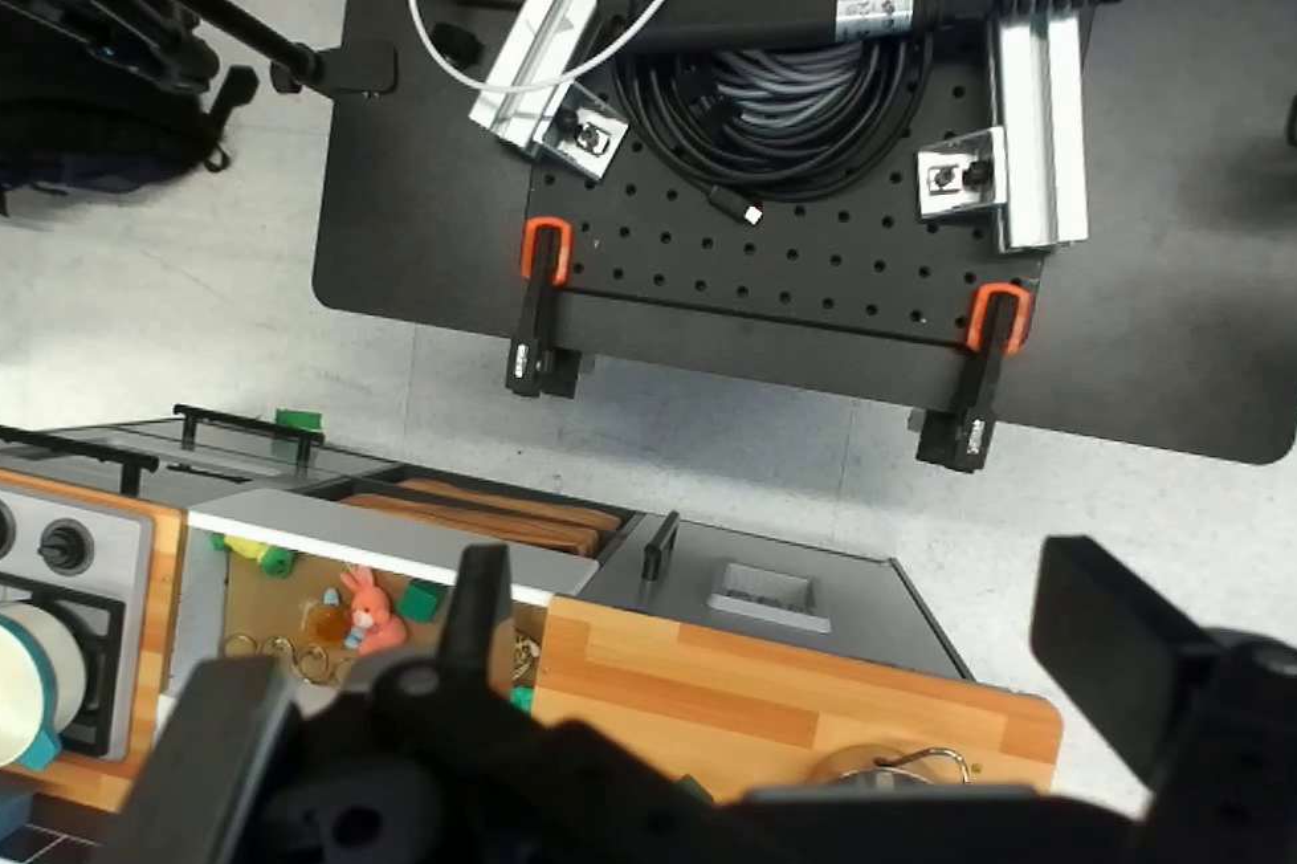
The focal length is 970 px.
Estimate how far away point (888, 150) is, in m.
0.542
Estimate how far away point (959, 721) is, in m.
0.721
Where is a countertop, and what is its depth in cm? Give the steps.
Pixel: (693, 669)
Edges: (536, 675), (1049, 784)
Size in the image = sqrt((1049 - 536)^2 + (784 - 675)^2) = 524 px
Physical size: about 39.4 cm
Depth = focal length * physical size / size in the image = 970 * 39.4 / 524 = 72.9 cm
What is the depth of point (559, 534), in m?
1.039
